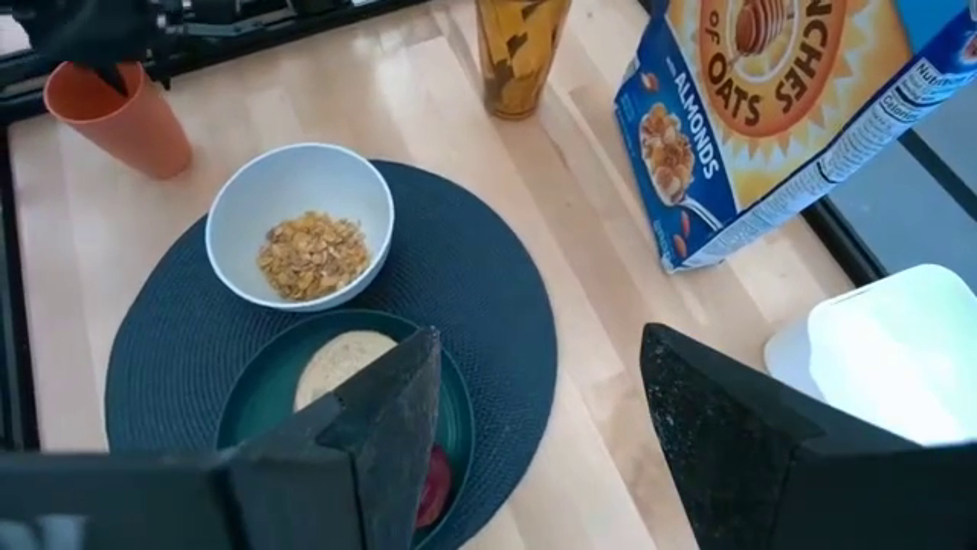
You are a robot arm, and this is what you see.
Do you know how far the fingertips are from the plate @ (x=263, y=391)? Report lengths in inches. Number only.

14.3

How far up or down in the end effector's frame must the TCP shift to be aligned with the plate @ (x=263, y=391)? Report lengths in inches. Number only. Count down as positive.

7.0

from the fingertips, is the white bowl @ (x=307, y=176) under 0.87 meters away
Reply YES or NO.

YES

